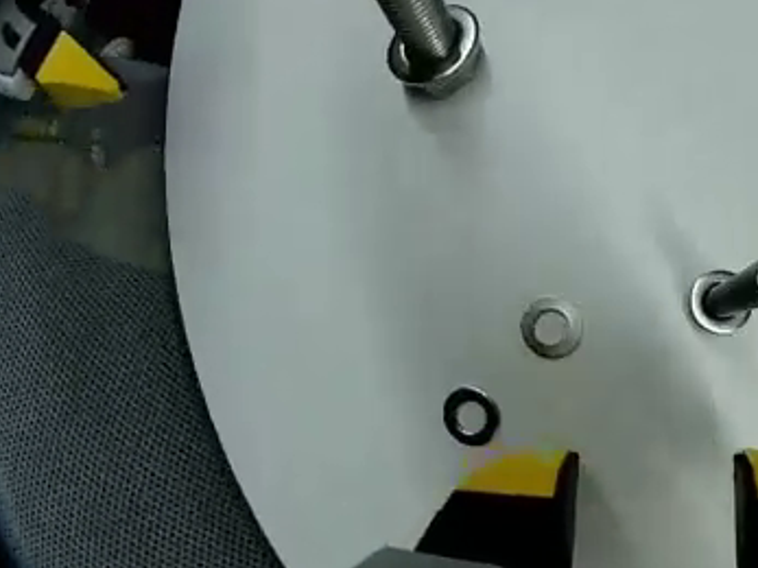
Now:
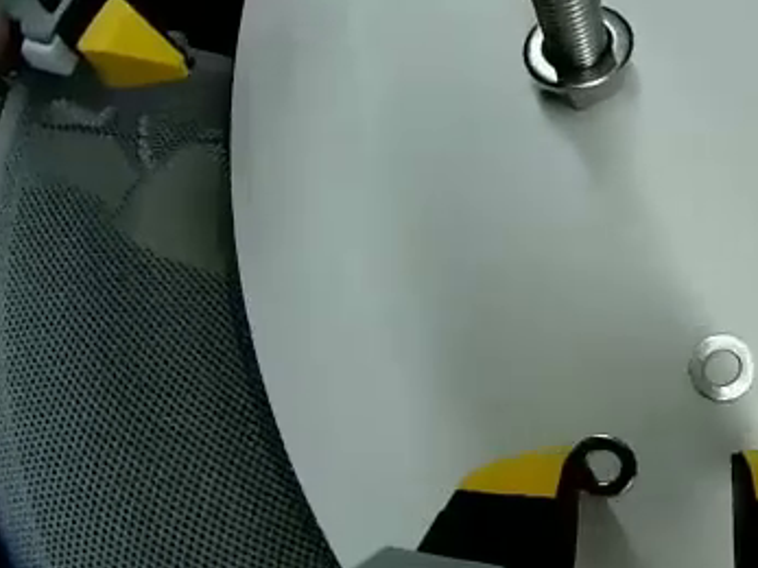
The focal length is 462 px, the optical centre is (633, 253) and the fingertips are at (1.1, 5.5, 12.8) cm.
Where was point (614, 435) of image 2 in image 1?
[478, 388]
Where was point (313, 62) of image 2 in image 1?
[233, 73]
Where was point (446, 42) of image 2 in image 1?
[338, 46]
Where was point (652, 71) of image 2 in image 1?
[505, 58]
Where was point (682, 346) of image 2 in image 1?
[517, 307]
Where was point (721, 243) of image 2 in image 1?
[555, 213]
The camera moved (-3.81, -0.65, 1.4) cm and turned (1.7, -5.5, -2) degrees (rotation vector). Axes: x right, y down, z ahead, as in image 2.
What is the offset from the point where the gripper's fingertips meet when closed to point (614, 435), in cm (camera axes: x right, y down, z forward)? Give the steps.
Same point in image 1: (478, 388)
Lens distortion: too large to triangulate
Depth ≈ 12.8 cm
Right of the camera ≈ -0.6 cm
Down from the camera ≈ 5.4 cm
Offset = (right, down, depth) - fingertips = (-0.6, 5.4, 12.8) - (1.1, 5.5, 12.8) = (-1.7, -0.1, 0.0) cm
Is that point where the fingertips would close? yes
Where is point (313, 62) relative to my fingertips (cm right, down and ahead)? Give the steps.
Same point in image 1: (233, 73)
Lens distortion: too large to triangulate
Depth ≈ 16.9 cm
Right of the camera ≈ -15.5 cm
Down from the camera ≈ -9.2 cm
Offset = (right, down, depth) - fingertips = (-15.5, -9.2, 16.9) - (1.1, 5.5, 12.8) = (-16.6, -14.7, 4.1) cm
Is that point where the fingertips would close? no
